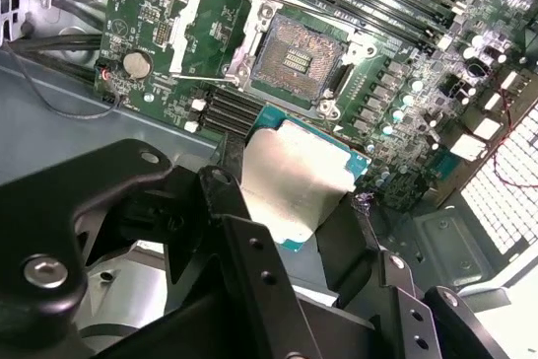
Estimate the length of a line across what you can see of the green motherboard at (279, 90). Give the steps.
Physical size ≈ 29.2 cm
Edge pixels: (118, 90), (484, 90)
Size in the image = 484 - 118 = 366 px
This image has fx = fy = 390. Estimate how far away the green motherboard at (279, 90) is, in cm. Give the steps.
Depth = focal length * physical size / size in the image = 390 * 29.2 / 366 = 31.1 cm
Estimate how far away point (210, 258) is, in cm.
8.8
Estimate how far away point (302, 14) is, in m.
0.277
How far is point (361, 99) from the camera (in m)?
0.314
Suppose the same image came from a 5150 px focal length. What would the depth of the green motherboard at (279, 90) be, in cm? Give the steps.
Depth = focal length * physical size / size in the image = 5150 * 29.2 / 366 = 410.9 cm
